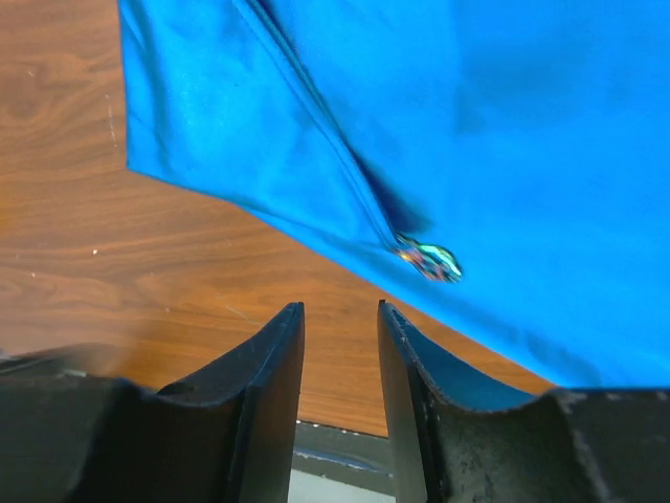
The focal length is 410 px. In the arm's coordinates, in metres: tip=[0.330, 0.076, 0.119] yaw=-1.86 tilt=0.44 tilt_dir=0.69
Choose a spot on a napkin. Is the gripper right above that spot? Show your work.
Napkin: at (471, 126)
Where the gripper would land: (410, 183)
Gap right in the picture: about 0.027 m
Gap up in the picture: about 0.036 m
Picture right, in the arm's axes = (cos(yaw), sin(yaw)) = (cos(-1.86), sin(-1.86)) = (-0.285, -0.958)
Picture up, in the arm's axes = (-sin(yaw), cos(yaw)) = (0.958, -0.285)
Move = gap right * picture right + gap up * picture up = 0.027 * (-0.285, -0.958) + 0.036 * (0.958, -0.285) = (0.027, -0.036) m
New position = tip + move = (0.330, 0.076) + (0.027, -0.036) = (0.357, 0.040) m
Distance to move = sqrt(0.027^2 + (-0.036)^2) = 0.045 m
Lined up (within 0.02 m)? 0.045 >= 0.02, so no
